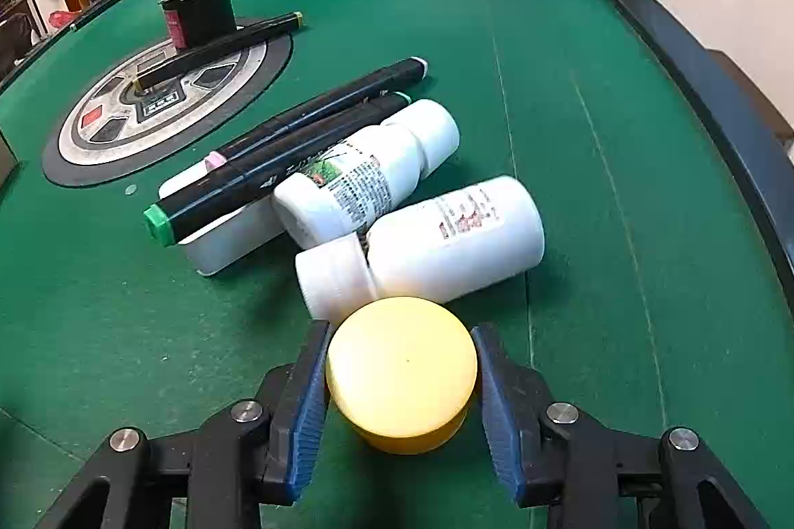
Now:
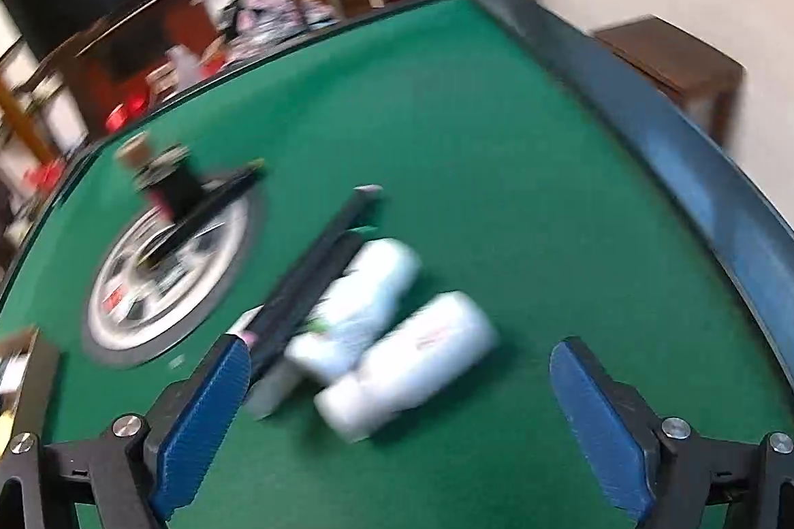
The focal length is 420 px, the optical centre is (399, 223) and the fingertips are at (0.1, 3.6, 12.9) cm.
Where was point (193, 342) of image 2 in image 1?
[158, 170]
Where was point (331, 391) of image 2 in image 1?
[314, 255]
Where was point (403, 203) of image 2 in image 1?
[447, 93]
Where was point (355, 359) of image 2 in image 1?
[357, 224]
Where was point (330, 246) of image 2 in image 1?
[364, 95]
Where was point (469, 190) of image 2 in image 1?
[528, 101]
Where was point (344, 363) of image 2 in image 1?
[342, 227]
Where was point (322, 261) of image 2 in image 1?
[350, 106]
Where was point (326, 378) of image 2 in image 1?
[312, 238]
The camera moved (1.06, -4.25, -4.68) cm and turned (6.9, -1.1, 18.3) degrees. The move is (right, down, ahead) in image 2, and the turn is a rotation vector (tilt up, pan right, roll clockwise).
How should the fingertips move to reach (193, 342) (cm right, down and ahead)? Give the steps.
In image 1: (158, 170)
Lens distortion: too large to triangulate
Depth by eye ≈ 26.0 cm
Right of the camera ≈ -14.4 cm
Down from the camera ≈ 8.3 cm
Offset = (right, down, depth) - fingertips = (-14.4, 8.3, 26.0) - (0.1, 3.6, 12.9) = (-14.5, 4.7, 13.1) cm
Between the fingers? no
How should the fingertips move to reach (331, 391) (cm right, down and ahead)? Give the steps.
In image 1: (314, 255)
Lens distortion: too large to triangulate
Depth by eye ≈ 17.9 cm
Right of the camera ≈ -3.1 cm
Down from the camera ≈ 7.7 cm
Offset = (right, down, depth) - fingertips = (-3.1, 7.7, 17.9) - (0.1, 3.6, 12.9) = (-3.2, 4.1, 5.0) cm
Between the fingers? no
